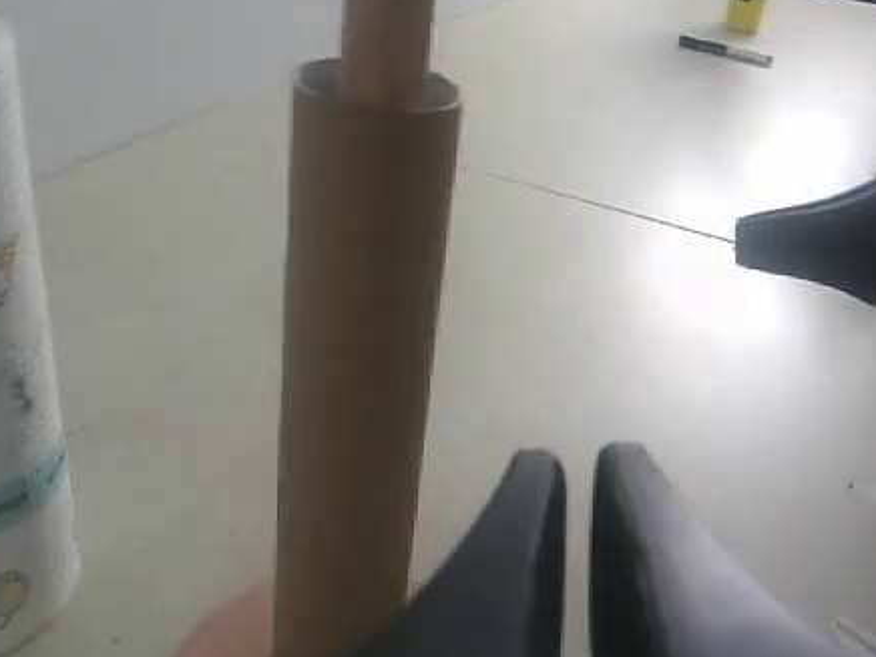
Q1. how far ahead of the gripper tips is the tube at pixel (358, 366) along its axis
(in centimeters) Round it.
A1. It's 18 centimeters.

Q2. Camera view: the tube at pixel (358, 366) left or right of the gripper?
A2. Left, that's it.

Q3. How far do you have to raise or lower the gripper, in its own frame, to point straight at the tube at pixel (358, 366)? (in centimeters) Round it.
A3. You'd move 5 centimeters down.

